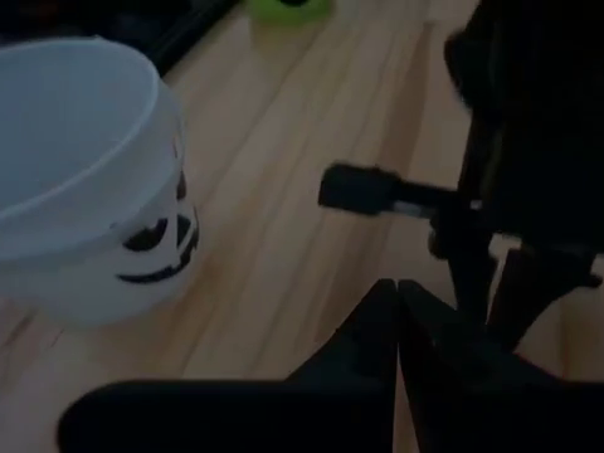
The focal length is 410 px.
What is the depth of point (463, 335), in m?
0.073
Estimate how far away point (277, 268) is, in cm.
27.1
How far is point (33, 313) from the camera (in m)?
0.257
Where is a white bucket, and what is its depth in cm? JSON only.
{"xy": [72, 180], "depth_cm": 16.5}
